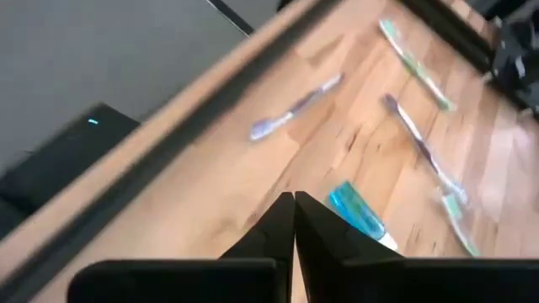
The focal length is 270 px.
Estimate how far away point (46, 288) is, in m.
0.203
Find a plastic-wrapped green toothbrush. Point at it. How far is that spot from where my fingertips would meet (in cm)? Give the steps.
Where the fingertips would meet: at (296, 201), depth ≈ 11.0 cm
Plastic-wrapped green toothbrush: at (388, 29), depth ≈ 47.7 cm
Ahead = object depth − fingertip depth = 47.7 − 11.0 = 36.7 cm
Right of the fingertips ≈ 19.7 cm
Down from the fingertips ≈ -24.0 cm
Straight-line distance = √(ahead² + right² + down²) = √(36.7² + 19.7² + (-24.0)²) = 48.1 cm
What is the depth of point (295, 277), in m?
0.270
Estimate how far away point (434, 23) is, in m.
0.527
